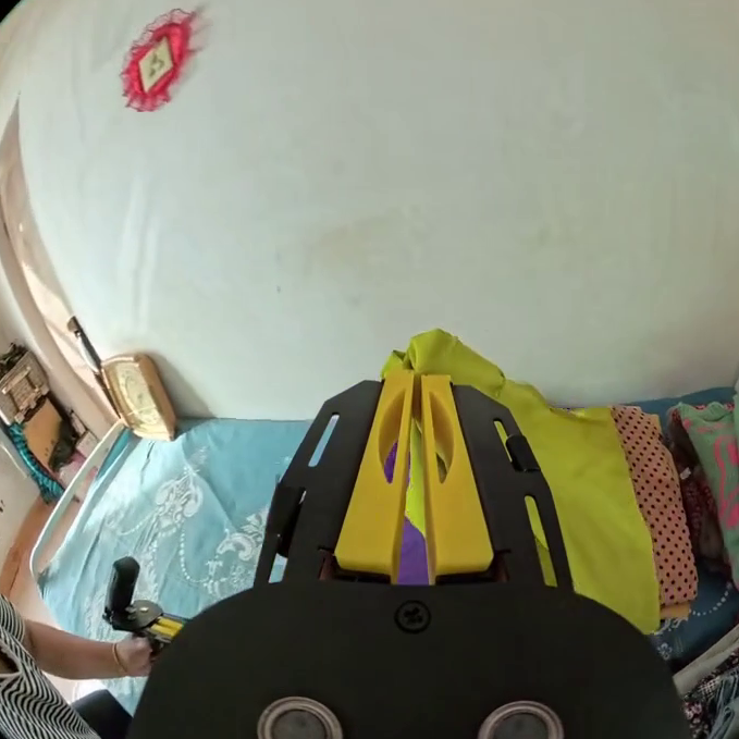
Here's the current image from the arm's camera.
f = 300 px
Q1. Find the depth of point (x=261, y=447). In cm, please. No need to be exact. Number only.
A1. 124

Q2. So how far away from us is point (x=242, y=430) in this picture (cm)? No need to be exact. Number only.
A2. 135

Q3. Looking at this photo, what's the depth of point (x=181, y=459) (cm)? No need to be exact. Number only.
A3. 131

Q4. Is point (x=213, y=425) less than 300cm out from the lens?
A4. yes

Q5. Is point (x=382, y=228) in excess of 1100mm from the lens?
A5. no

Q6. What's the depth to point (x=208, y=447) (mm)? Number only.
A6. 1319

